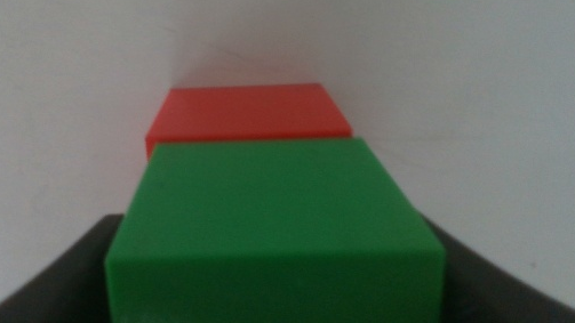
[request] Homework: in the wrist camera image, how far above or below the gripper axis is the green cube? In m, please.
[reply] Up 0.019 m.
